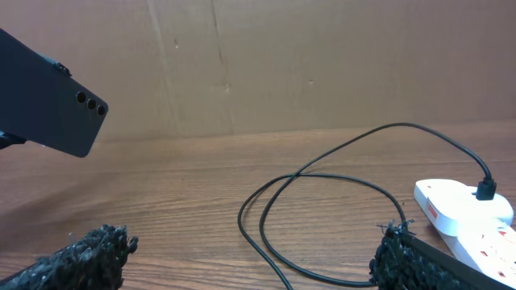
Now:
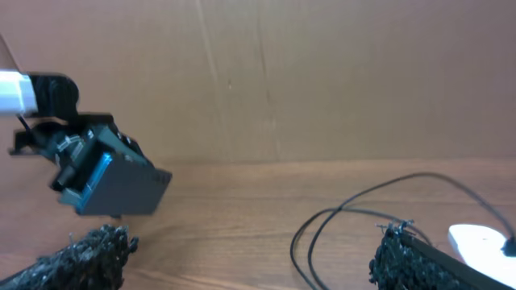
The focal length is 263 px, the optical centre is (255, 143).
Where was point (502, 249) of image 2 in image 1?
[475, 193]
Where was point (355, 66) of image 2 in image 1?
[314, 21]
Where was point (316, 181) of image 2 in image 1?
[273, 150]
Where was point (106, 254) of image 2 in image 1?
on the gripper
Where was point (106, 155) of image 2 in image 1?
out of view
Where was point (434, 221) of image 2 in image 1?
[399, 180]
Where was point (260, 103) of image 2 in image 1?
[211, 65]
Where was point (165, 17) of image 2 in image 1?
out of view
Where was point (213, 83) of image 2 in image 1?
[157, 41]
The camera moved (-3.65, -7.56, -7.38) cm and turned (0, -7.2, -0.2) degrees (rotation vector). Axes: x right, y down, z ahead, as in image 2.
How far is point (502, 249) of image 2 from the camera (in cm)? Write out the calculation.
Same point in image 1: (475, 193)
Lens distortion: small
With the camera's turn undone = (475, 193) rotated by (0, 7.2, 0.2) degrees = (538, 200)
Shift in y = 200 - 249 = -49 px
Pixels from centre = 200 - 143 = 57 px
Depth = (focal length * move down - pixels from centre * move ahead) / shift = (263 * (-7.56) - 57 * (-7.38)) / (-49) = (-1988.28 - (-420.66)) / (-49) = -1567.62 / (-49) = 32.0 cm
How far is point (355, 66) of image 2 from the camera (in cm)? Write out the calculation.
Same point in image 1: (314, 21)
Lens distortion: small
With the camera's turn undone = (314, 21) rotated by (0, 7.2, 0.2) degrees = (350, 17)
Shift in y = 17 - 66 = -49 px
Pixels from centre = 17 - 143 = -126 px
Depth = (focal length * move down - pixels from centre * move ahead) / shift = (263 * (-7.56) - (-126) * (-7.38)) / (-49) = (-1988.28 - 929.88) / (-49) = -2918.16 / (-49) = 59.6 cm
